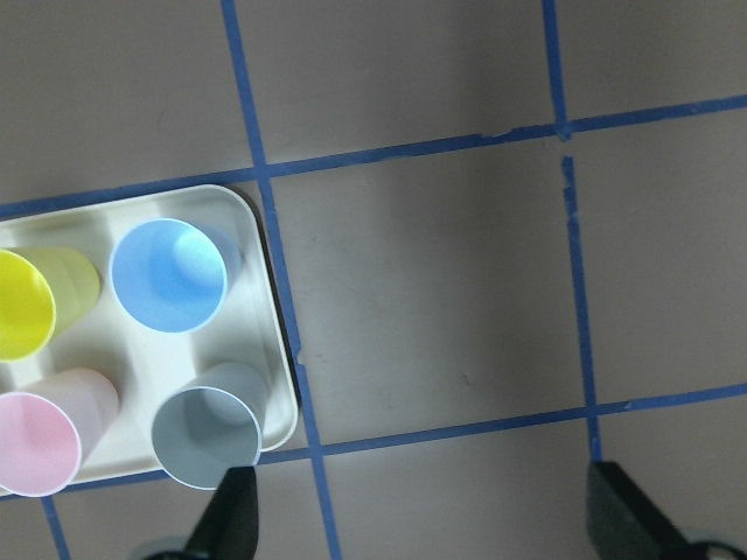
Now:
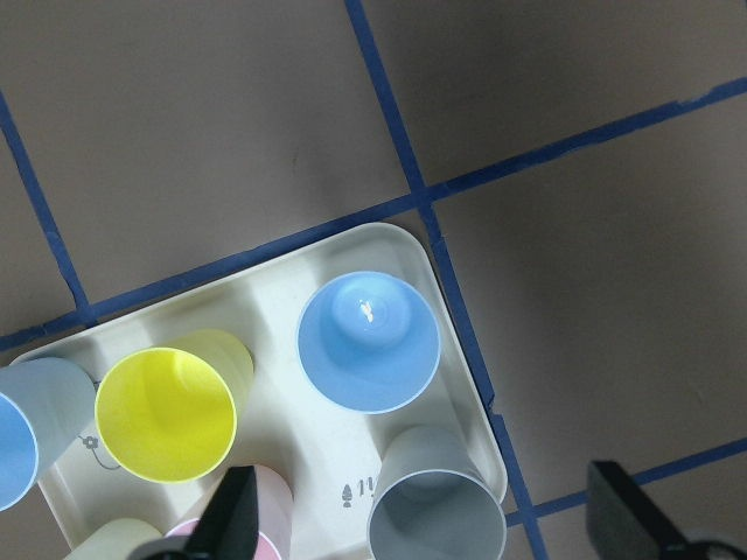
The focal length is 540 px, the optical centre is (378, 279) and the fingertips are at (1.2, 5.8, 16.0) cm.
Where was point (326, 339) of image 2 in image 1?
[155, 273]
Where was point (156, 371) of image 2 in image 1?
[14, 274]
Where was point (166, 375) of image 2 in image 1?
[24, 279]
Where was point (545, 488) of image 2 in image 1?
[333, 432]
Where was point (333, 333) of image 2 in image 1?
[167, 270]
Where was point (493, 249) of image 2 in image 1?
[315, 226]
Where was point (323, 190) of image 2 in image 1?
[180, 150]
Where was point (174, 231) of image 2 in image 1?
[49, 161]
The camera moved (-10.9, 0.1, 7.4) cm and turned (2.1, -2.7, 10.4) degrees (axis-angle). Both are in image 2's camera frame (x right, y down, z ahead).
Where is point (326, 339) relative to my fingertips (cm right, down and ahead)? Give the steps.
Same point in image 1: (155, 273)
Lens distortion: small
Corrected for the turn = (155, 273) rotated by (-2.1, 2.7, -10.4) degrees = (188, 330)
Parallax in x = 188 - 326 = -138 px
Pixels from centre = 188 - 378 = -190 px
Depth = (focal length * move right - pixels from centre * move ahead) / parallax = (540 * (-10.9) - (-190) * 7.4) / (-138) = (-5886 - (-1406)) / (-138) = -4480 / (-138) = 32.5 cm
Right of the camera = (x - centre x) * depth / focal length = (326 - 378) * 32.5 / 540 = -3.1 cm
Down from the camera = (y - centre y) * depth / focal length = (339 - 279) * 32.5 / 540 = 3.6 cm
From the fingertips = (right, down, depth) - fingertips = (-3.1, 3.6, 32.5) - (1.2, 5.8, 16.0) = (-4.3, -2.2, 16.5) cm
Is that point where the fingertips would close? no
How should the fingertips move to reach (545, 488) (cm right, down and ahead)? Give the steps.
Same point in image 1: (333, 432)
Lens distortion: small
Corrected for the turn = (333, 432) rotated by (-2.1, 2.7, -10.4) degrees = (388, 457)
Parallax in x = 388 - 545 = -157 px
Pixels from centre = 388 - 378 = 10 px
Depth = (focal length * move right - pixels from centre * move ahead) / parallax = (540 * (-10.9) - 10 * 7.4) / (-157) = (-5886 - 74) / (-157) = -5960 / (-157) = 38.0 cm
Right of the camera = (x - centre x) * depth / focal length = (545 - 378) * 38.0 / 540 = 11.8 cm
Down from the camera = (y - centre y) * depth / focal length = (488 - 279) * 38.0 / 540 = 14.7 cm
From the fingertips = (right, down, depth) - fingertips = (11.8, 14.7, 38.0) - (1.2, 5.8, 16.0) = (10.6, 8.9, 22.0) cm
Is that point where the fingertips would close? no
